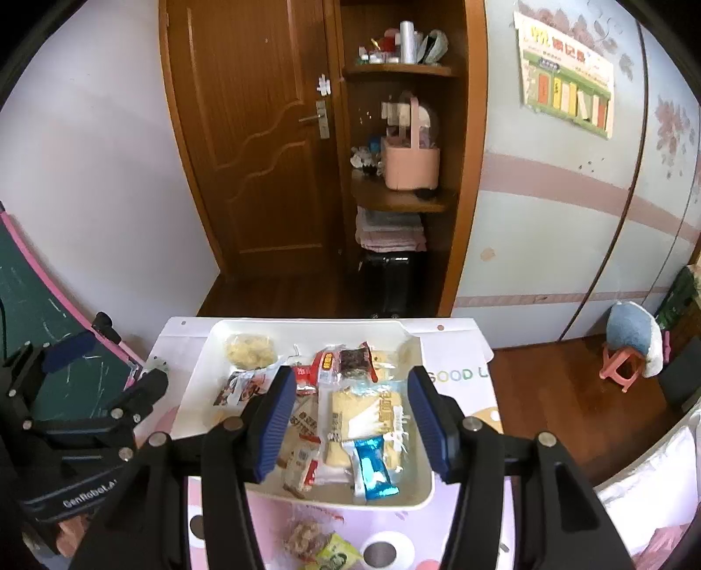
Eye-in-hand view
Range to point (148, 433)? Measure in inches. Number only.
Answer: 12.8
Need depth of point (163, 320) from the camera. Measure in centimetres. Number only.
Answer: 107.1
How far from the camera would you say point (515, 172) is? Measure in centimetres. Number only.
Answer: 58.7
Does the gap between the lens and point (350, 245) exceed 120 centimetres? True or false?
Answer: true
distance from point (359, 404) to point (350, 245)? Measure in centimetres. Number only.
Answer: 124.6
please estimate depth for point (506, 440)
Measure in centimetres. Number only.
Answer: 7.0
